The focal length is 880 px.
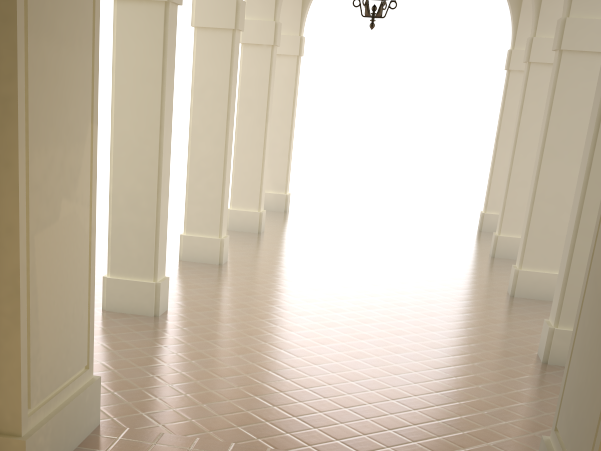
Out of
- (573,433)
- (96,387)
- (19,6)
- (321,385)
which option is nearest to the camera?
(19,6)

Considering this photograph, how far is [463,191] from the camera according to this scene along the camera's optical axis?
3184 cm

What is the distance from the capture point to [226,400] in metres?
7.95

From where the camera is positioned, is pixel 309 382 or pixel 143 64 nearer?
pixel 309 382

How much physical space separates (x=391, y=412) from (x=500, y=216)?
1039 centimetres

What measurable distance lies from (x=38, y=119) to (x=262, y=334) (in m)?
5.32

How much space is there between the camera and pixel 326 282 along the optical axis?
13.9m

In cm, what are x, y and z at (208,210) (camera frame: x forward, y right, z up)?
(1451, -149, 24)

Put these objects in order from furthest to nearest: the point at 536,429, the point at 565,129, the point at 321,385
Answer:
the point at 565,129 → the point at 321,385 → the point at 536,429

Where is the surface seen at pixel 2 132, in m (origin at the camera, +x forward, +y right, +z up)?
(5.33, -1.78, 0.55)

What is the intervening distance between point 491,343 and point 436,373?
69.3 inches

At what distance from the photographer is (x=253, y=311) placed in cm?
1153

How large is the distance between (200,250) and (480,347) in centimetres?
550

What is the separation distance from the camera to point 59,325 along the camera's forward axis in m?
6.15

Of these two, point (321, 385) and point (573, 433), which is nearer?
point (573, 433)

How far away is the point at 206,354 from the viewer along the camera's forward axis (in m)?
9.37

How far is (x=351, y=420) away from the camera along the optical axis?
7742mm

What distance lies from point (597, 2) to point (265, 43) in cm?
651

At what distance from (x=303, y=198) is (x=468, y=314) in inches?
525

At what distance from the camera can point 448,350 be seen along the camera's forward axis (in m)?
10.5

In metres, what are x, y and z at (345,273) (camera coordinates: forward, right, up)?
(14.77, 0.75, -0.79)

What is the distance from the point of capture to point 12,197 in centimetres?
537

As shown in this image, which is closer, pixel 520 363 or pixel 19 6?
pixel 19 6
